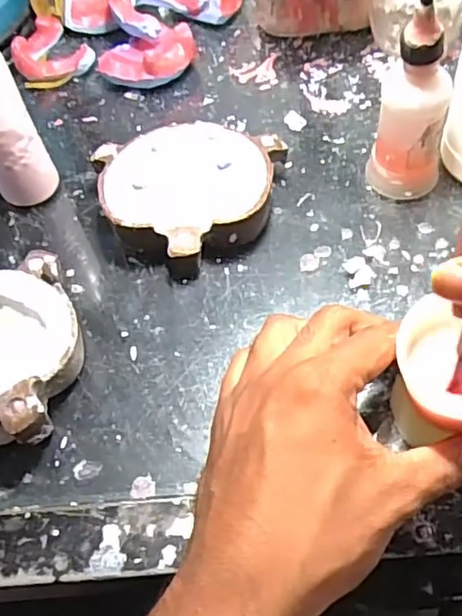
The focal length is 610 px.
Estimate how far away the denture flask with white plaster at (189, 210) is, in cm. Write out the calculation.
Endpoints: (91, 153), (286, 152)
Real size ≈ 11.6 cm
Size in the image = √((286 − 91)² + (153 − 152)²) = 195 px
Distance = focal length × real size ÷ size in the image = 610 × 11.6 ÷ 195 = 36.3 cm
